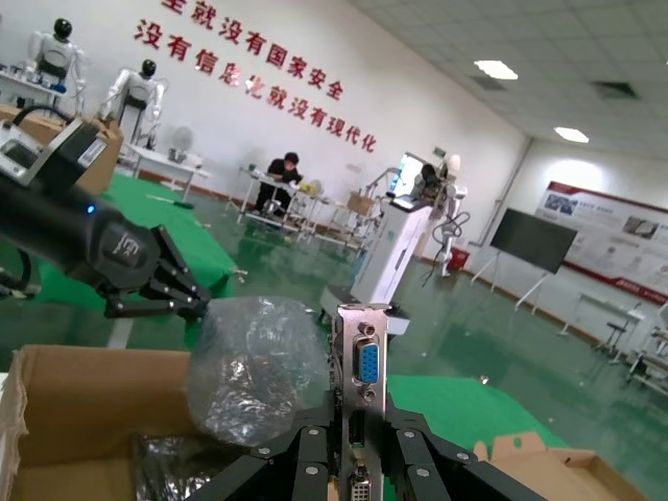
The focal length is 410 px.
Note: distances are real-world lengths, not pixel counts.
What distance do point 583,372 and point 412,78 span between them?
582.9cm

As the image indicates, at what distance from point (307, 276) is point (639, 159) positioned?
713.1 centimetres

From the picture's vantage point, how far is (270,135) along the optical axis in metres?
6.984

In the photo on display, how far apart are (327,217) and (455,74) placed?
3.777 metres

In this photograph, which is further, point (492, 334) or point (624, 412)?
point (492, 334)

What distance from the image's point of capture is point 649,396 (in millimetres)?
5548

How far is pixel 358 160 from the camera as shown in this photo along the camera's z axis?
7875mm

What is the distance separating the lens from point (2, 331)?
183.0 cm

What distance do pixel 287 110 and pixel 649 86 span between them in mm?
5304

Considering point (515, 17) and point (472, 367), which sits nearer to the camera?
point (472, 367)

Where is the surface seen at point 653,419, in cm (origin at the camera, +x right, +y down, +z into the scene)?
(366.3, 191.3, 466.1)

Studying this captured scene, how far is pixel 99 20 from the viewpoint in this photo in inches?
214.20

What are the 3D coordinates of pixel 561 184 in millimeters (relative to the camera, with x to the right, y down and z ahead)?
(4815, -1479, 8696)

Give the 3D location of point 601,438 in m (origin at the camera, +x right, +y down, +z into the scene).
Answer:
(2.356, 1.648, 3.586)

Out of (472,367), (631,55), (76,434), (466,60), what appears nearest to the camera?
(76,434)

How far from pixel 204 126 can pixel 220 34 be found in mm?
1387

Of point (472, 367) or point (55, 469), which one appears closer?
point (55, 469)

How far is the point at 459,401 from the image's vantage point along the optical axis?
3.868 feet

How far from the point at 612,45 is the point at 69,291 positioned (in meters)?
6.262

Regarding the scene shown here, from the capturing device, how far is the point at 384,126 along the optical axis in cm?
790.2

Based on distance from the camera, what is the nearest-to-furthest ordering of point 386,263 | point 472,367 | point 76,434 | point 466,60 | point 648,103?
1. point 76,434
2. point 386,263
3. point 472,367
4. point 648,103
5. point 466,60

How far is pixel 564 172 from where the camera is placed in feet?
28.492

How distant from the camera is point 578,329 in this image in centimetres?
756.5
